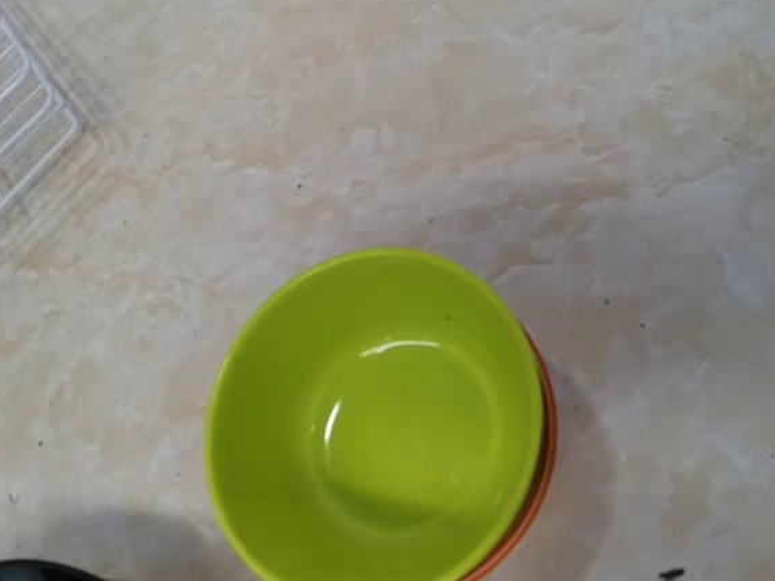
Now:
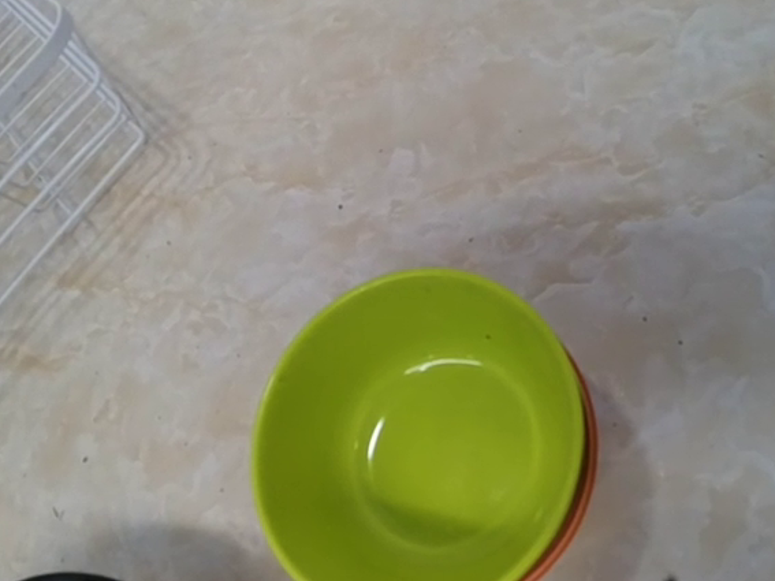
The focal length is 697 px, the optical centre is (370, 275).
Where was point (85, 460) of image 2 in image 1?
[40, 444]
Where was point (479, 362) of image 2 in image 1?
[437, 344]
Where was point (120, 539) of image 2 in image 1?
[76, 524]
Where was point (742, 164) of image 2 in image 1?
[707, 147]
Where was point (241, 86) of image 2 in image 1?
[200, 63]
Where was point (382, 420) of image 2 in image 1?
[338, 403]
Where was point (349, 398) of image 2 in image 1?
[305, 380]
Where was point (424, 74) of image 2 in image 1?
[386, 52]
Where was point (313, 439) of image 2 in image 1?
[269, 422]
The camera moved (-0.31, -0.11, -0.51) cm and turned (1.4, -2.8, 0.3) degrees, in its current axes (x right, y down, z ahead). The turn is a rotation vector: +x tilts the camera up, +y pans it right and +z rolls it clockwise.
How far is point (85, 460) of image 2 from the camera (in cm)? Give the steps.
Match in image 1: (40, 444)
Lens distortion: too large to triangulate
Depth by eye ≈ 33.9 cm
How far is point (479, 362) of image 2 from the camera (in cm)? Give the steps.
Match in image 1: (437, 344)
Lens distortion: small
With the camera's turn undone = (437, 344) rotated by (-1.4, 2.8, -0.3) degrees = (472, 361)
Shift in x = 472 − 479 = -7 px, too small to triangulate
Depth by eye ≈ 25.3 cm
